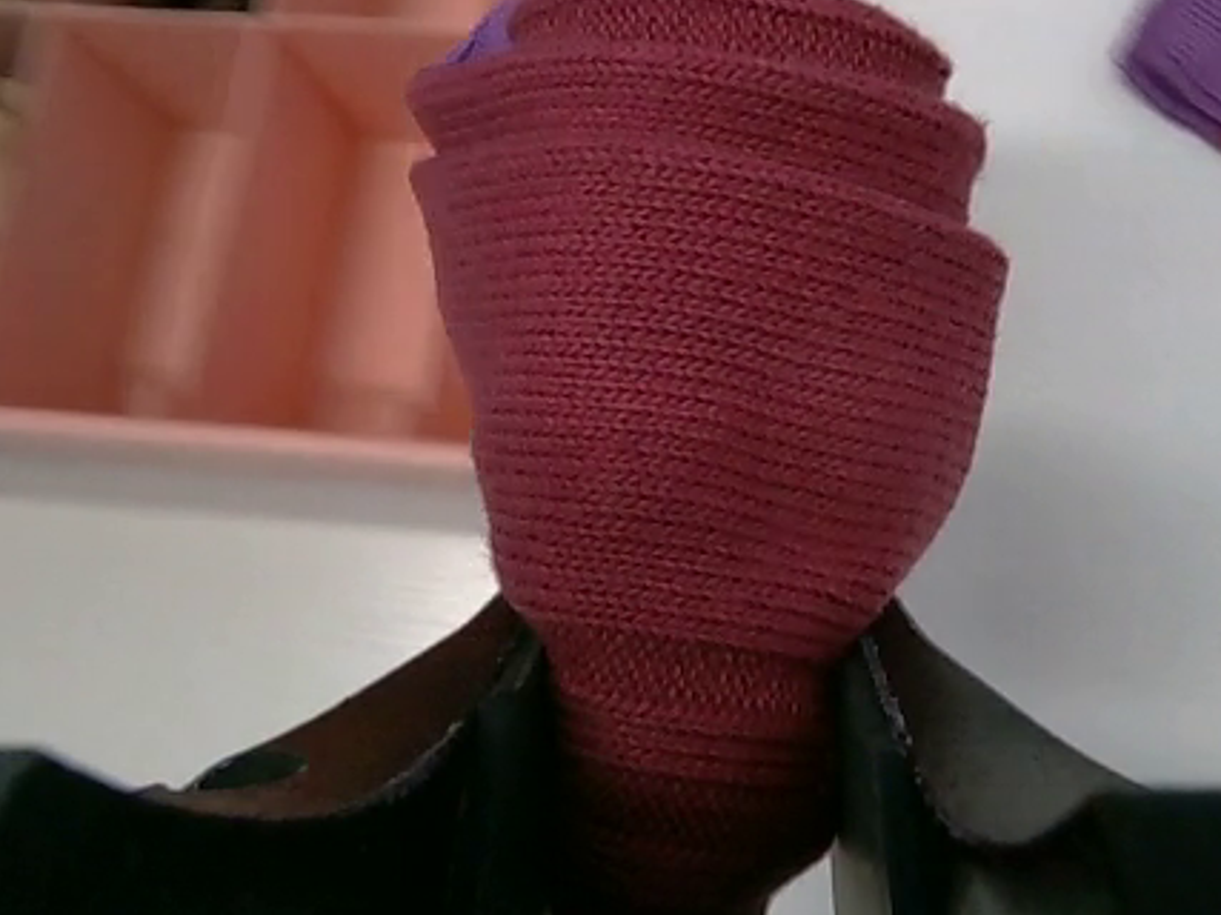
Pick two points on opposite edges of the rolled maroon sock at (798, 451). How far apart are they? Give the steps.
Actual size ≈ 5.0 cm
Edge pixels: (486, 513), (980, 416)
Size in pixels = √((980 − 486)² + (513 − 416)²) = 503 px
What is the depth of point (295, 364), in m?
0.32
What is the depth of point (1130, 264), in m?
0.34
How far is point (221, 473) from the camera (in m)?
0.33
